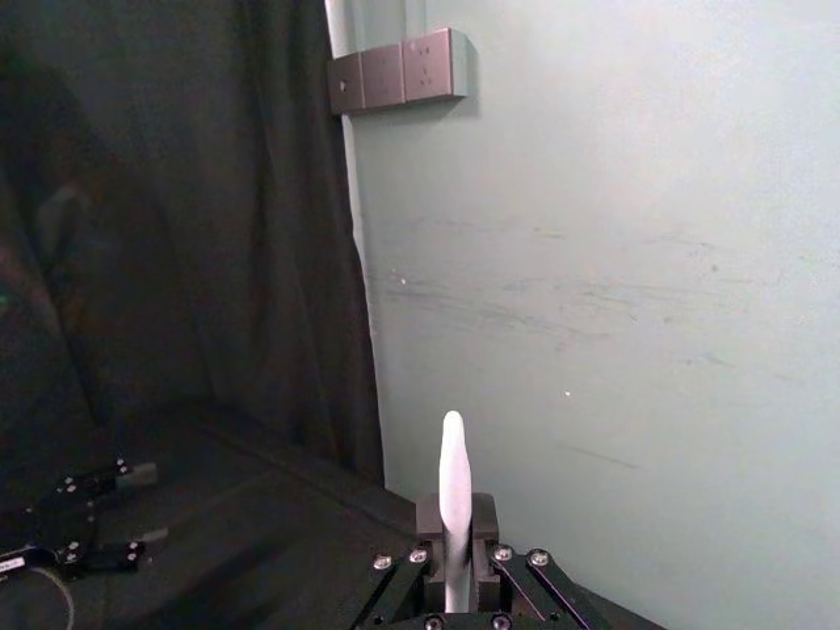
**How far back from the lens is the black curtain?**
85.1cm.

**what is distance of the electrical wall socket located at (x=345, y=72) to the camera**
86.3cm.

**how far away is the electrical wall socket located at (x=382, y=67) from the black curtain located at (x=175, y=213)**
41.3cm.

